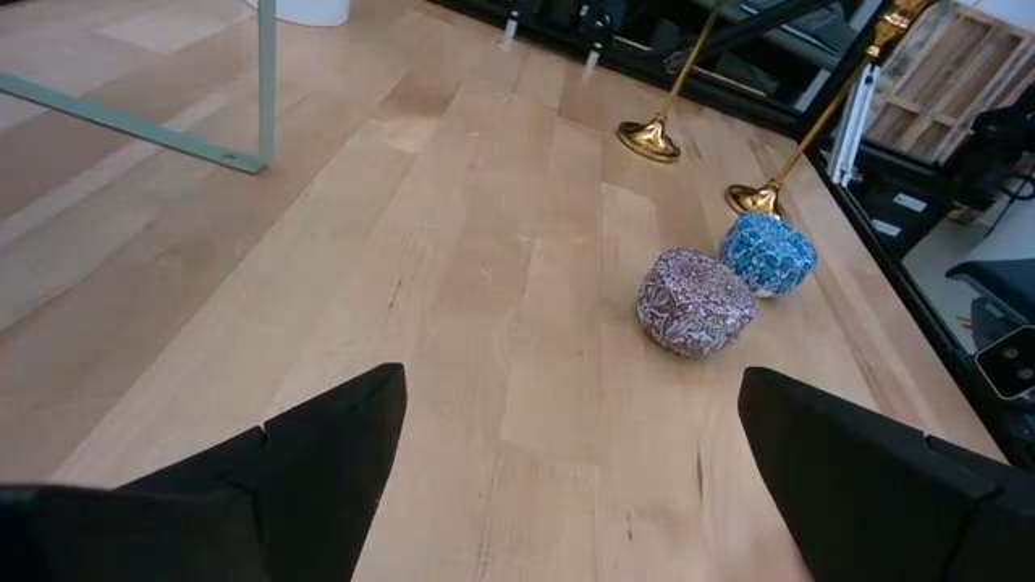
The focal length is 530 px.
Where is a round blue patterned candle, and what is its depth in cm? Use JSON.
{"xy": [767, 251], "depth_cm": 36.6}
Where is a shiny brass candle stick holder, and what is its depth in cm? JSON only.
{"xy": [644, 138], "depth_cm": 51.7}
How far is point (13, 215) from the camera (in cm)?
23.5
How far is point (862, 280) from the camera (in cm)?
47.0
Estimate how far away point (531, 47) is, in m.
0.643
